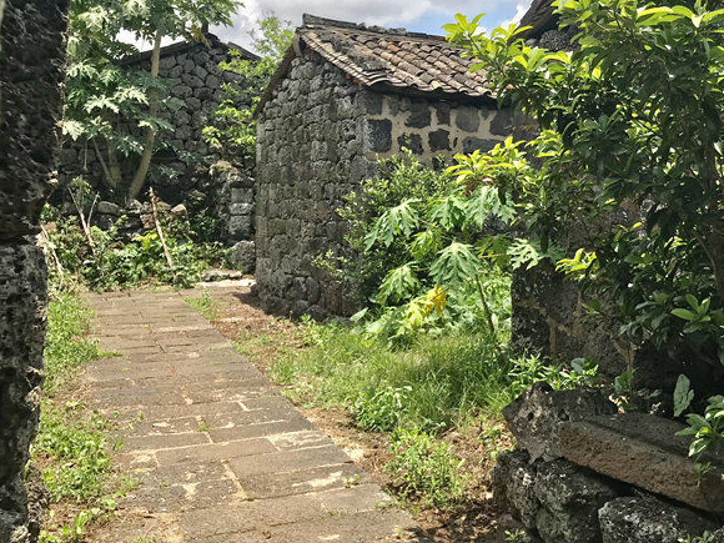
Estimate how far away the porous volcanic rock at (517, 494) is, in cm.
344.1
